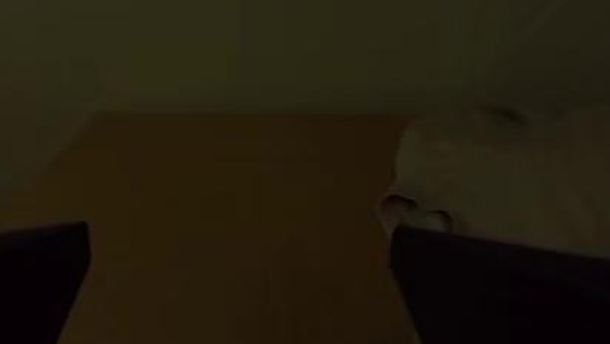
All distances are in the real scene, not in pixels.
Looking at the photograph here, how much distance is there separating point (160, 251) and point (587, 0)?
1.850 ft

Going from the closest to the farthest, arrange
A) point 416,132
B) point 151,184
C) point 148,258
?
point 148,258
point 151,184
point 416,132

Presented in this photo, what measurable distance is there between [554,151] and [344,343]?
0.33 m

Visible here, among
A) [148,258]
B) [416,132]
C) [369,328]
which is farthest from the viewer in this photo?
[416,132]

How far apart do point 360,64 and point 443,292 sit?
508 millimetres

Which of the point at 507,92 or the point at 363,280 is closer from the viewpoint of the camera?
the point at 363,280

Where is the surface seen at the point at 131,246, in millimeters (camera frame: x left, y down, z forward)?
(119, 54, 341)

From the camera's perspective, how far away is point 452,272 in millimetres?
87

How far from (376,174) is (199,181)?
0.15 meters

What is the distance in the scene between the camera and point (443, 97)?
59.8cm

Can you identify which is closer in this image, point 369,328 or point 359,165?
point 369,328

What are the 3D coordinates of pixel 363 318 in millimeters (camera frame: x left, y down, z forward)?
(-35, 84, 285)

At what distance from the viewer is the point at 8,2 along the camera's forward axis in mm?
521

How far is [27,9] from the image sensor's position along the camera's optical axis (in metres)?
0.53

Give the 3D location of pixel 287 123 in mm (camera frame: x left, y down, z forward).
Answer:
(18, -52, 553)

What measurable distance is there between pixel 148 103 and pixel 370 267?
374mm

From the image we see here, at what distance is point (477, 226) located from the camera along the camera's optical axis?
1.185 ft

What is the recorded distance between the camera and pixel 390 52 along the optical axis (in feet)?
1.88

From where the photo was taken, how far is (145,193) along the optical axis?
40.9cm

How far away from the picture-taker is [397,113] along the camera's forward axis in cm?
60.4

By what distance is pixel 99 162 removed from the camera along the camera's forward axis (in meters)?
0.46

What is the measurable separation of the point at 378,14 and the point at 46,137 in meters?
0.44

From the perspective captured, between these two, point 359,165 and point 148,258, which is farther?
point 359,165
